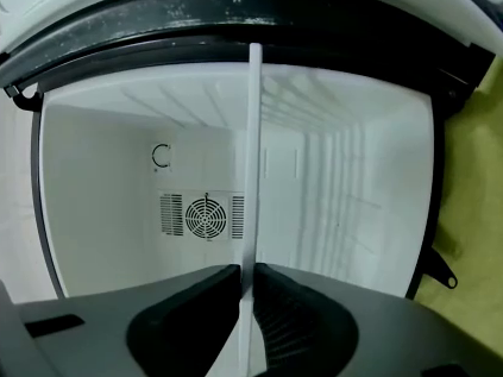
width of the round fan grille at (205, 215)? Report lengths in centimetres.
8 centimetres
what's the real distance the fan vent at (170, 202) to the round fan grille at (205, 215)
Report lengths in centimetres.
8 centimetres
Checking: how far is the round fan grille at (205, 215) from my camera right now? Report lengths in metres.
0.34 metres
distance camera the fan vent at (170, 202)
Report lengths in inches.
14 inches
